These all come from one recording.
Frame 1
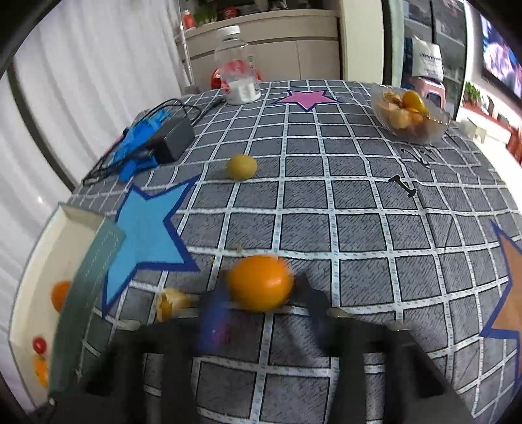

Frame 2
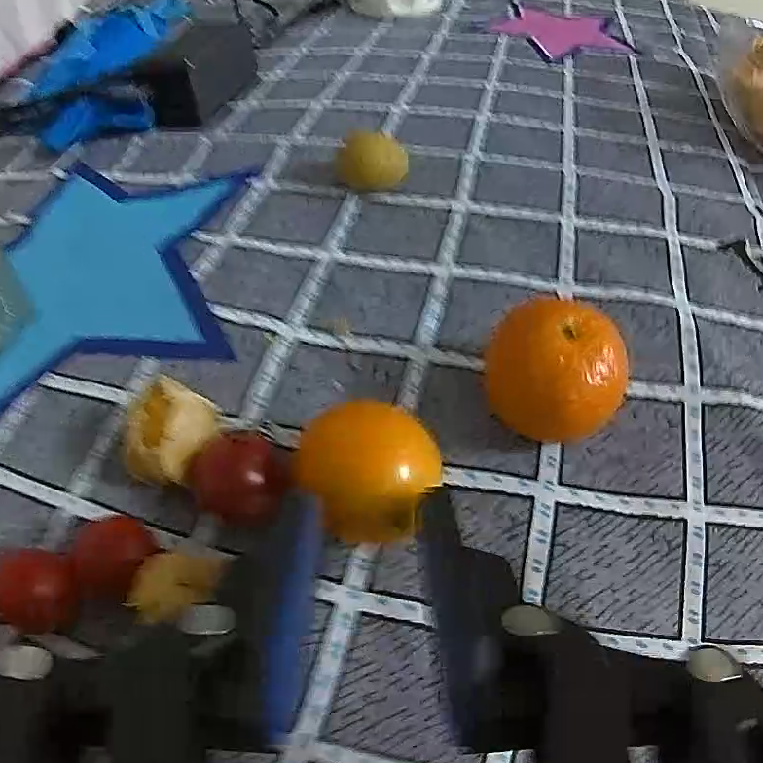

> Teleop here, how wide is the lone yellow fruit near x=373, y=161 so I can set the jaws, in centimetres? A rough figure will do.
Close to 3 centimeters.
